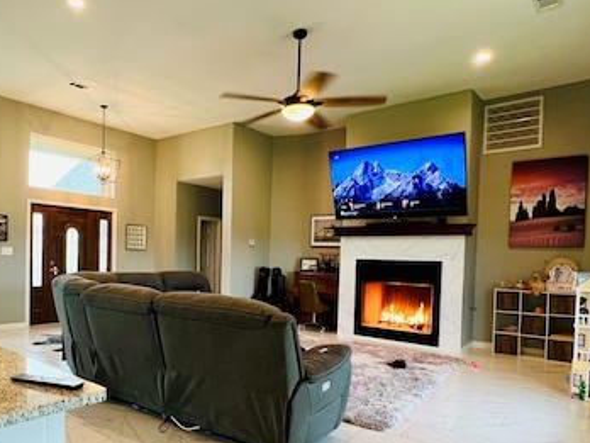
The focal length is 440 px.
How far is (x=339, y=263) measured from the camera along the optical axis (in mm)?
6870

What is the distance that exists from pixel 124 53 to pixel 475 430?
463cm

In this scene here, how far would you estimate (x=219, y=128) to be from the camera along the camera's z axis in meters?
7.25

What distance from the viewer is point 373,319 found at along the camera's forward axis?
631 centimetres

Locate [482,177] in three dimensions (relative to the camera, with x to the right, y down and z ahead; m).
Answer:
(2.29, -0.51, 6.19)

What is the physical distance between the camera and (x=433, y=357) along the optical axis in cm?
536

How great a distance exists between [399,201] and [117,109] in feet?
13.8

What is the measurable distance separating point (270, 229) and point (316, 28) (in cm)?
424

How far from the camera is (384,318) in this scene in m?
6.28

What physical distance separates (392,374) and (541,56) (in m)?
3.54

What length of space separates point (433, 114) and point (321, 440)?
4.61m

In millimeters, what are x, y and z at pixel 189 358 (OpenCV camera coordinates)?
(-642, 823, 2471)

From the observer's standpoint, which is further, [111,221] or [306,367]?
[111,221]

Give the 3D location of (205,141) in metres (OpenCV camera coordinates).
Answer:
(-1.56, -1.31, 7.37)

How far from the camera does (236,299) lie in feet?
7.75

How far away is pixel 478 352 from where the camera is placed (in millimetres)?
5843

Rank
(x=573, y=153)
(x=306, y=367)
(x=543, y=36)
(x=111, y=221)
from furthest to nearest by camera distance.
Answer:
(x=111, y=221), (x=573, y=153), (x=543, y=36), (x=306, y=367)

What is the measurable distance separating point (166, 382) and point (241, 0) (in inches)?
121

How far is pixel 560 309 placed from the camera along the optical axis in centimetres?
566

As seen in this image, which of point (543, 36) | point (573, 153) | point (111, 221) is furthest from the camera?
point (111, 221)

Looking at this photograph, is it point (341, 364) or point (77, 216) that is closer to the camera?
point (341, 364)

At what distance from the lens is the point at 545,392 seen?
4.09m

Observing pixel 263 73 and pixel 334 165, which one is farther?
pixel 334 165
